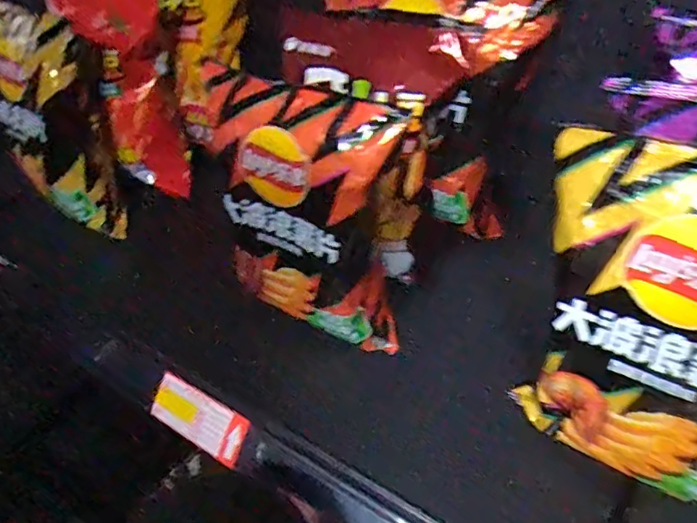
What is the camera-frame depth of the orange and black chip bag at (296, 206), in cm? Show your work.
Edge pixels: (205, 62), (394, 352)
Physical size across the line of sight ≈ 26.0 cm
Size in the image = sqrt((394 - 205)^2 + (352 - 62)^2) = 346 px
Focal length ≈ 550 px
Depth = focal length * physical size / size in the image = 550 * 26.0 / 346 = 41.3 cm
